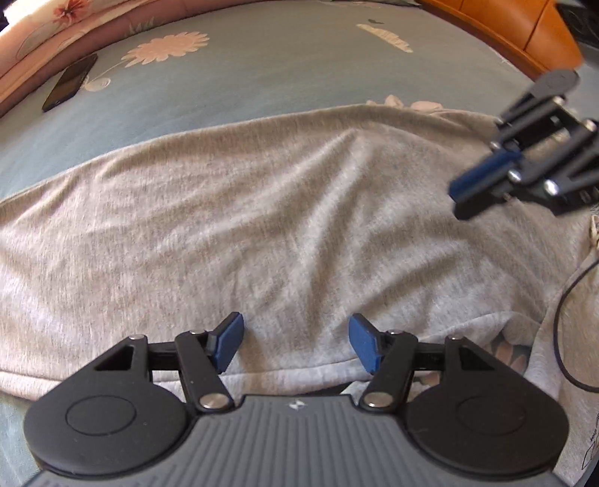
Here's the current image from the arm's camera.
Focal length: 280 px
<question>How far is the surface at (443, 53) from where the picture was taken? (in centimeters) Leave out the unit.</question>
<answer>39.7</answer>
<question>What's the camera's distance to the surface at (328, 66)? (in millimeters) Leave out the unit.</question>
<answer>301</answer>
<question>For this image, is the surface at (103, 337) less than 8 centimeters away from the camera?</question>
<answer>no</answer>
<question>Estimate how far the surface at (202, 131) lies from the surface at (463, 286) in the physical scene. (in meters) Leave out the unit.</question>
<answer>0.250</answer>
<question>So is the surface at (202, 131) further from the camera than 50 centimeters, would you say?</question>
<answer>no</answer>
